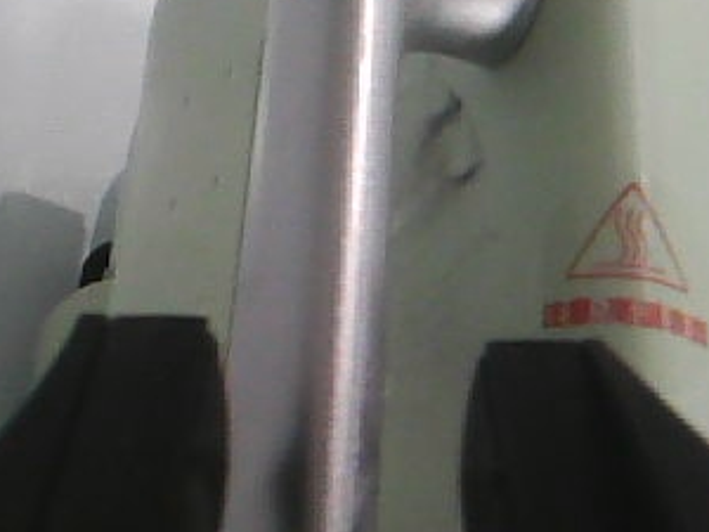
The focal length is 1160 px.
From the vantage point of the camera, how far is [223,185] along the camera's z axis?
0.650 feet

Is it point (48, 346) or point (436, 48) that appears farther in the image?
point (48, 346)

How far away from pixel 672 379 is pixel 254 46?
0.103m

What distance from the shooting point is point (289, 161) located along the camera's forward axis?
120mm

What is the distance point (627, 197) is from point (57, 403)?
6.8 centimetres

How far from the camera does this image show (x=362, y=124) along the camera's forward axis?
0.120 metres

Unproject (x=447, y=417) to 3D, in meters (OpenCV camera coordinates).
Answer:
(0.011, 0.017, 0.138)

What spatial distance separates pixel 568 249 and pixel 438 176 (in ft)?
0.082

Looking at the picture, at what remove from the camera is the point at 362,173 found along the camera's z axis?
119mm

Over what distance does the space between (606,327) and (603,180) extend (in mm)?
18

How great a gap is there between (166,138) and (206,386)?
129 millimetres

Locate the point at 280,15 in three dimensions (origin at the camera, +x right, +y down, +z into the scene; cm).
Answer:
(-0.8, -2.8, 12.9)

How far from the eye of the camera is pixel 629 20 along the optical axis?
0.141m

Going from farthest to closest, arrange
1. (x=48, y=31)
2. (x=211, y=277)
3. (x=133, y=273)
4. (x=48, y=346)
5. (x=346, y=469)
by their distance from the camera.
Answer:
(x=48, y=31)
(x=48, y=346)
(x=133, y=273)
(x=211, y=277)
(x=346, y=469)

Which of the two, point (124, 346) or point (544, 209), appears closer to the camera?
point (124, 346)

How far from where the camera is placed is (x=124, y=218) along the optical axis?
23.2cm

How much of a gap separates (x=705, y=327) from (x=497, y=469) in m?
0.048

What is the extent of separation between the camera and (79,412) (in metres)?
0.097

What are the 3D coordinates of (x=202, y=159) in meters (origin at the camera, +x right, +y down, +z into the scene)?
(-0.027, -0.019, 0.207)

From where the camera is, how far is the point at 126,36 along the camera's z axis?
15.83 inches

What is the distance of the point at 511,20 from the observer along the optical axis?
144 millimetres

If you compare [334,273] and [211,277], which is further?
[211,277]

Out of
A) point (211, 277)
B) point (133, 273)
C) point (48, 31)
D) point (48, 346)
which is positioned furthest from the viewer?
point (48, 31)
